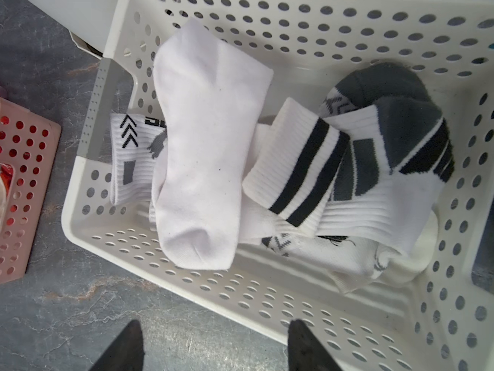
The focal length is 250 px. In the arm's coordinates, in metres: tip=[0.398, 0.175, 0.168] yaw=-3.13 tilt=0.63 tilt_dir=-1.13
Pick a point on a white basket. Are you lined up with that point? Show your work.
White basket: at (431, 340)
Going straight down, the gripper lands at: (260, 267)
Gap right in the picture ~ 0.117 m
Gap up in the picture ~ -0.034 m
Picture right, in the arm's axes = (cos(yaw), sin(yaw)) = (cos(-3.13), sin(-3.13)) = (-1.000, -0.012)
Picture up, in the arm's axes = (-sin(yaw), cos(yaw)) = (0.012, -1.000)
Move = gap right * picture right + gap up * picture up = 0.117 * (-1.000, -0.012) + (-0.034) * (0.012, -1.000) = (-0.117, 0.033) m
Goal = tip + move = (0.398, 0.175) + (-0.117, 0.033) = (0.281, 0.208) m
Length of the move = sqrt((-0.117)**2 + 0.033**2) = 0.122 m
Lined up (within 0.02 m)? 0.122 >= 0.02, so no
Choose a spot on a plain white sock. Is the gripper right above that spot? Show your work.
Plain white sock: at (212, 84)
Going straight down, the gripper lands at: (260, 267)
Gap right in the picture ~ -0.025 m
Gap up in the picture ~ 0.135 m
Picture right, in the arm's axes = (cos(yaw), sin(yaw)) = (cos(-3.13), sin(-3.13)) = (-1.000, -0.012)
Picture up, in the arm's axes = (-sin(yaw), cos(yaw)) = (0.012, -1.000)
Move = gap right * picture right + gap up * picture up = -0.025 * (-1.000, -0.012) + 0.135 * (0.012, -1.000) = (0.027, -0.135) m
Goal = tip + move = (0.398, 0.175) + (0.027, -0.135) = (0.425, 0.040) m
Length of the move = sqrt(0.027**2 + (-0.135)**2) = 0.138 m
Lined up (within 0.02 m)? 0.138 >= 0.02, so no
